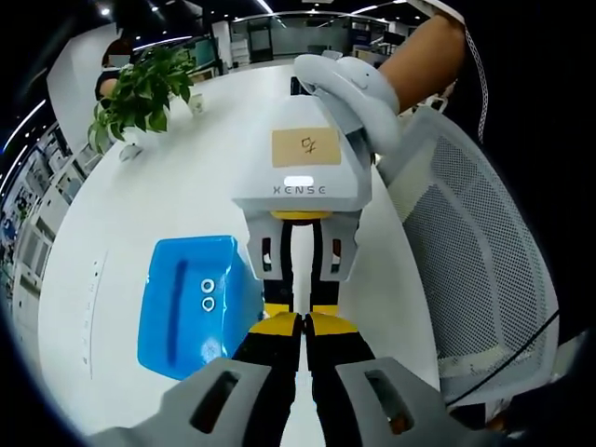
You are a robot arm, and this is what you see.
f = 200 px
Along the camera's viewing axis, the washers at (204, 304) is 21.0 centimetres out.
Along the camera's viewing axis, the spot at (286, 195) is 6.9 centimetres out.
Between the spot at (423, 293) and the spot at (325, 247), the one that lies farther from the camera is the spot at (423, 293).
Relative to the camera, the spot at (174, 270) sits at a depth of 23.2 centimetres.
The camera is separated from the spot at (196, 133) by 49.1 centimetres.
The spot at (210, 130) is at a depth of 48.8 centimetres.
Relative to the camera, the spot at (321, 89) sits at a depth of 6.9 centimetres.
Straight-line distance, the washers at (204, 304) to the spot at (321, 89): 24.9 centimetres.
